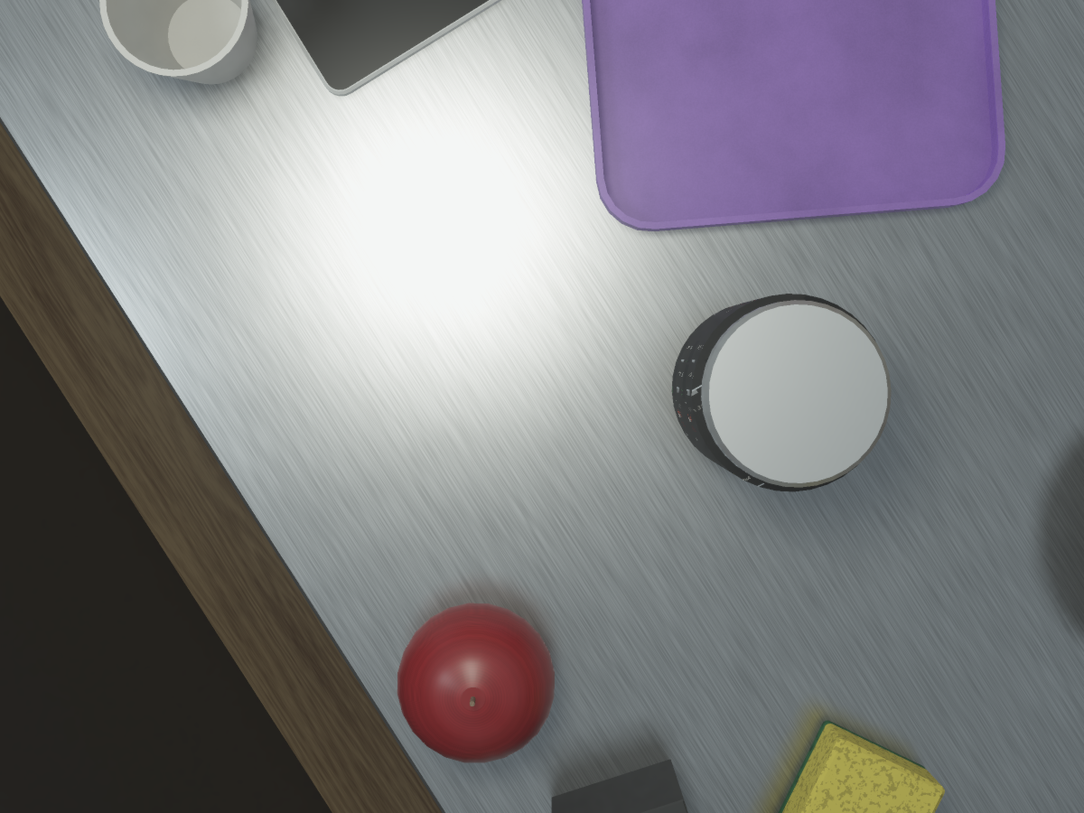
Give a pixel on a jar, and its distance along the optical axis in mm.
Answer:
(782, 391), 661 mm

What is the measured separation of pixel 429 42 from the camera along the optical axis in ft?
2.547

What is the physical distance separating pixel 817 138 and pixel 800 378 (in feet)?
0.582

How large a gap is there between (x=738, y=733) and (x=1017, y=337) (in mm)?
253

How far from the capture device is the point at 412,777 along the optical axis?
1.680m

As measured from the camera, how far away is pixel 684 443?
0.790 metres

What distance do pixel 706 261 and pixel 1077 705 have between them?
0.997 ft

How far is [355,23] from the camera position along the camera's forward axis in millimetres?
774

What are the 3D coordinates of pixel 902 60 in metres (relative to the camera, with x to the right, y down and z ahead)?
(0.186, -0.179, 0.781)

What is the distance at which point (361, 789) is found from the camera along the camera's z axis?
1.680 metres

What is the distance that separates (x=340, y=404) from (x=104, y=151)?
17.9 centimetres

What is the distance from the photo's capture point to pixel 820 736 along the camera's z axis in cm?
78.6

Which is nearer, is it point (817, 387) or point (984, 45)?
point (817, 387)

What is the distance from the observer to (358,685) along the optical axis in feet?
5.499

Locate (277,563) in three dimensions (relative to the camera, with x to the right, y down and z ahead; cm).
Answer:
(-29.2, 17.3, 167.2)

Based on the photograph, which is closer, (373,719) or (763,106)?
(763,106)

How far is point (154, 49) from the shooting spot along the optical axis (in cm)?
75.2

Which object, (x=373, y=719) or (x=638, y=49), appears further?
(x=373, y=719)
